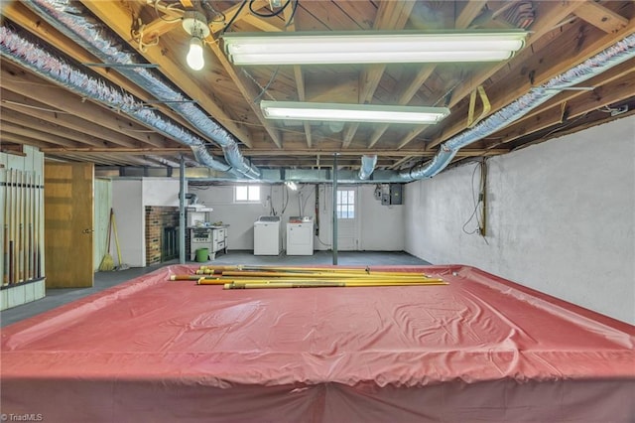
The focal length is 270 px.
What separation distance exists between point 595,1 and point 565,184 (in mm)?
2076

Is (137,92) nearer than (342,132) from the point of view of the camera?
Yes

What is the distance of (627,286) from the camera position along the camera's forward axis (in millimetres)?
2195

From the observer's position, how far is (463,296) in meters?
1.80

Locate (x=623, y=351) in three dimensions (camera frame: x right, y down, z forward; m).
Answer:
(1.20, 0.55, 1.06)

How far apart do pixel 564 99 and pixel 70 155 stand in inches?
240

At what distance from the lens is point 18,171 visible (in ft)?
11.4

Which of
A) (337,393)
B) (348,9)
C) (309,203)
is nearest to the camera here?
(337,393)

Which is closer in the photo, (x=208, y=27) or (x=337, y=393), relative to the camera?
(x=337, y=393)

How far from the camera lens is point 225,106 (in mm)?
2717

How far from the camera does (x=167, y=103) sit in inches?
80.8

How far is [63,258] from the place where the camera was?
13.9ft

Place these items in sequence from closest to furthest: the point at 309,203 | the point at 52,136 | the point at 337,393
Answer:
the point at 337,393, the point at 52,136, the point at 309,203

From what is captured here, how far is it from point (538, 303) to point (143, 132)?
3.95m

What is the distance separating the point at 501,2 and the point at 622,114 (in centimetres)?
187

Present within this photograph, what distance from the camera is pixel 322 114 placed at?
2.05 metres

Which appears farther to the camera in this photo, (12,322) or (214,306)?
(12,322)

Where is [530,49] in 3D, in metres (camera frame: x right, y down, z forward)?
(1.41, -1.08, 1.80)

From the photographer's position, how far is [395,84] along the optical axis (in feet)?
7.73

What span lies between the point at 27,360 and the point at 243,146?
3.08m

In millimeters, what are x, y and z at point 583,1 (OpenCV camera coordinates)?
(1140, -898, 1158)

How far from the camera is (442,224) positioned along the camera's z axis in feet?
17.8

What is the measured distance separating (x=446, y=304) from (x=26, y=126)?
419 centimetres
